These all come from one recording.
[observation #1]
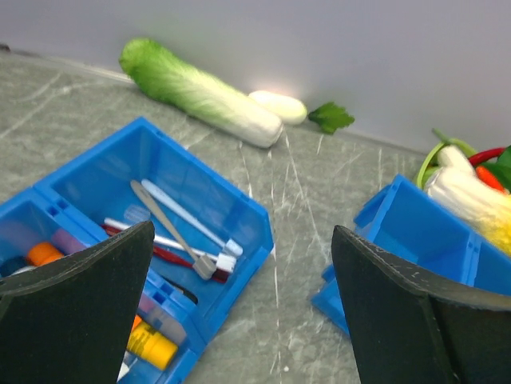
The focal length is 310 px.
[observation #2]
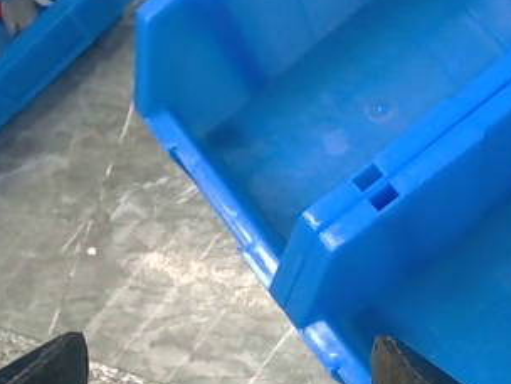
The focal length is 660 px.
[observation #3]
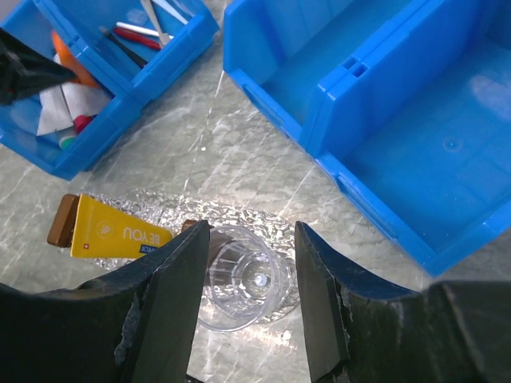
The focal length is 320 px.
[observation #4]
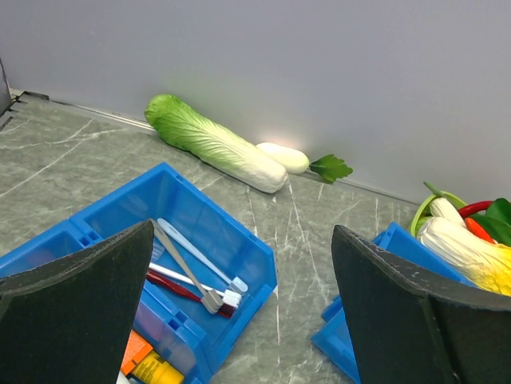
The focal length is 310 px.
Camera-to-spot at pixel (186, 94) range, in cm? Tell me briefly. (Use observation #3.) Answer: It's roughly 45.0 centimeters from the lens.
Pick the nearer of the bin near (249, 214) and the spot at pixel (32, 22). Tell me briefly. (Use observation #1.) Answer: Going with the bin near (249, 214).
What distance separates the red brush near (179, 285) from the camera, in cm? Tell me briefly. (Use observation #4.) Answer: It's roughly 45.1 centimeters from the lens.
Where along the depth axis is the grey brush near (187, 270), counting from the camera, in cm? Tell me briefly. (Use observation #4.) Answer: That's 46.6 centimeters.
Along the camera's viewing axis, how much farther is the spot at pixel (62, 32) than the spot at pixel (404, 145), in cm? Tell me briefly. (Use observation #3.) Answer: The spot at pixel (62, 32) sits 7.8 centimeters further back.
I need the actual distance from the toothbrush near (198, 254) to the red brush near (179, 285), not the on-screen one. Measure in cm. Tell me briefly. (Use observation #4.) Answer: My estimate is 6.0 centimeters.
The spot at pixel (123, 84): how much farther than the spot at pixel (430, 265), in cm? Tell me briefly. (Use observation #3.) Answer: 16.8 centimeters.
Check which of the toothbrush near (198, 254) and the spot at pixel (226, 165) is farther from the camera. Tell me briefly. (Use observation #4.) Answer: The spot at pixel (226, 165), by depth.
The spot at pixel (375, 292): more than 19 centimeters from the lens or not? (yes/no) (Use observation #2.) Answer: Yes.
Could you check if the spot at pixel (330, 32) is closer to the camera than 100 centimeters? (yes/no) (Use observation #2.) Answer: Yes.
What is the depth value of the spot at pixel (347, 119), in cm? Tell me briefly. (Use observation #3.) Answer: About 27.8 centimeters.
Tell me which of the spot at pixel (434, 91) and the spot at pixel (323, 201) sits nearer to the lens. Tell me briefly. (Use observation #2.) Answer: Closer: the spot at pixel (323, 201)
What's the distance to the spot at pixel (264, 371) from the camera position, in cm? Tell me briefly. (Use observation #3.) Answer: The spot at pixel (264, 371) sits about 31.0 centimeters away.
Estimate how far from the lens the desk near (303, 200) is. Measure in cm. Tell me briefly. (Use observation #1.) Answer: Somewhere near 56.2 centimeters.
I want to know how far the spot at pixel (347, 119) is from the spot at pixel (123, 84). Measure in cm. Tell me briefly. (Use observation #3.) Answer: Straight line: 29.4 centimeters.
